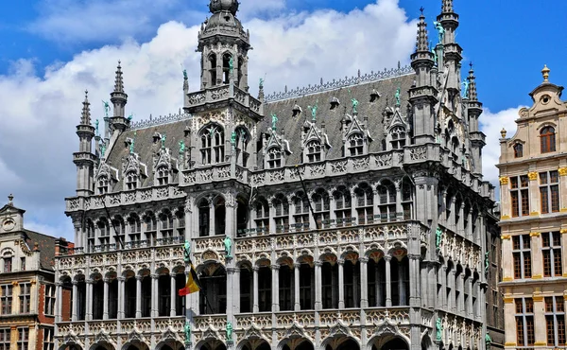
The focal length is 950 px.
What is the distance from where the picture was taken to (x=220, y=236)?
65500 millimetres

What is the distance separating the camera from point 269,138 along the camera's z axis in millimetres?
68812

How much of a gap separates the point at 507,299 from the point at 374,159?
13.1 m

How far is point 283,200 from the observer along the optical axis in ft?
219

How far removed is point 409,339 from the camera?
187ft

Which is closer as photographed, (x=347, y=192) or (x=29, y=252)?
(x=347, y=192)

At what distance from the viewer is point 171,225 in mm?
71875

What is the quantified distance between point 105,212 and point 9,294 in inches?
454

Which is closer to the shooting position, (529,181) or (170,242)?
(529,181)

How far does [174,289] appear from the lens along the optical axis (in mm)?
67062

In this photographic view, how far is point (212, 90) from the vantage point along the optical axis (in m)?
68.2

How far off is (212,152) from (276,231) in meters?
7.31

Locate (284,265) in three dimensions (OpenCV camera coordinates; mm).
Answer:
(96, 6120, 64188)

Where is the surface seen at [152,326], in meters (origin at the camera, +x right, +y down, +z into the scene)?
(-9.31, 10.79, 67.31)

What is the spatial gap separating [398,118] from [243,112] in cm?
1201

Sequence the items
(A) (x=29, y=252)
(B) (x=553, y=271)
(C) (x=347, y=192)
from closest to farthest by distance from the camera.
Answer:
(B) (x=553, y=271)
(C) (x=347, y=192)
(A) (x=29, y=252)

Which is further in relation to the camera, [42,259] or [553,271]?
[42,259]

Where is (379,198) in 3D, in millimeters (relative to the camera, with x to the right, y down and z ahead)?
(6368, 1537, 62844)

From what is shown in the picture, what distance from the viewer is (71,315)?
76688mm

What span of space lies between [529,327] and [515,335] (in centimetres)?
93

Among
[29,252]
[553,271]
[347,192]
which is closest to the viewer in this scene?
[553,271]

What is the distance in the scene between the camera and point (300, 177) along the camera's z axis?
64.9 meters

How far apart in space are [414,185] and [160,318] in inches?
807
